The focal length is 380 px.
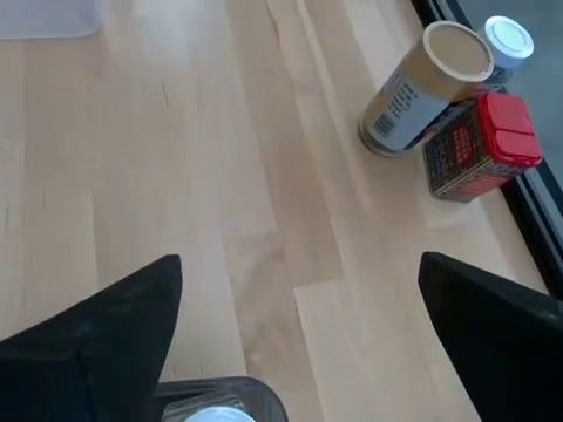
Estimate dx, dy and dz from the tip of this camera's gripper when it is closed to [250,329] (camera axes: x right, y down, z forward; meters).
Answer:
(-0.028, 0.069, 0.171)

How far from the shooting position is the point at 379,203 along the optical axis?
0.353 meters

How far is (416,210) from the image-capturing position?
0.361 metres

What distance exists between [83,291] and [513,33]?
0.389 metres

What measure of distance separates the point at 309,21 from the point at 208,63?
134 millimetres

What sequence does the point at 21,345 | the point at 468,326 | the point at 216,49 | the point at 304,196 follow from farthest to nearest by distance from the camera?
the point at 216,49 → the point at 304,196 → the point at 468,326 → the point at 21,345

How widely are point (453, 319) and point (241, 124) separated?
0.285 metres

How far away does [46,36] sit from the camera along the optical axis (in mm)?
327

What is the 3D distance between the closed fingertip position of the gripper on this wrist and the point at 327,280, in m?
0.208

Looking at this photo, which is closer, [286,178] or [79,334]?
[79,334]

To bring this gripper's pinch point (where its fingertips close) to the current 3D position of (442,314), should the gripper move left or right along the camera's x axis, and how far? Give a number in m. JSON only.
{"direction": "right", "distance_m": 0.036}

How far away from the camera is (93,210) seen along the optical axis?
283 millimetres

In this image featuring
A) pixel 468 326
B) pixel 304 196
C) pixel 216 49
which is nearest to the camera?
pixel 468 326

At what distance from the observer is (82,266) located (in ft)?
0.874

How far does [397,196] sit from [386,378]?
0.158 m

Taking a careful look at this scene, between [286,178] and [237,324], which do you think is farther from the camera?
[286,178]

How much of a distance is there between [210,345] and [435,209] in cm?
23.9

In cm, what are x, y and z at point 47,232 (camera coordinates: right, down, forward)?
(-17.0, 1.6, 26.9)

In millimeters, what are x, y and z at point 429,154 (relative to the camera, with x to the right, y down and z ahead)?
(144, -56, 381)

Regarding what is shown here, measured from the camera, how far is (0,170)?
0.276 m

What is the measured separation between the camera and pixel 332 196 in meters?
0.343

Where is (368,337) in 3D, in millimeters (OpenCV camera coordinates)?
(68, 98, 303)

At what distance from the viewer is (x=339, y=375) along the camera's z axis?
0.937 feet

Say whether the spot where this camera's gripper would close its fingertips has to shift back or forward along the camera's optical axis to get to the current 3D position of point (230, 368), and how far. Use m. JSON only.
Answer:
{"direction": "forward", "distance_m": 0.157}

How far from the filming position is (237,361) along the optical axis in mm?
270

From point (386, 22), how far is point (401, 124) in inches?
7.66
